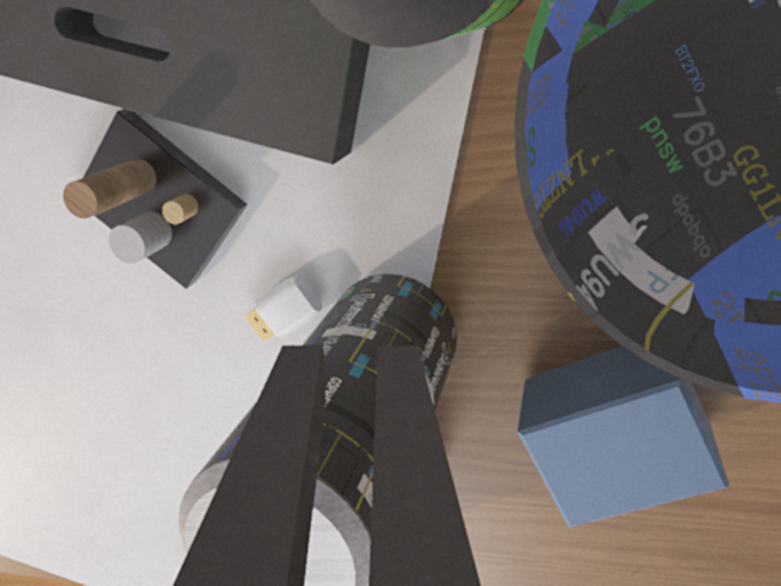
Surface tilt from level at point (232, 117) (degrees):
0
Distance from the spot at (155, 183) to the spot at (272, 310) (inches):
3
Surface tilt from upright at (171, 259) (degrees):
90
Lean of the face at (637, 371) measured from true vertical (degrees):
0
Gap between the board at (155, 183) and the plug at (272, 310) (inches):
1
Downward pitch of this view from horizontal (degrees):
63
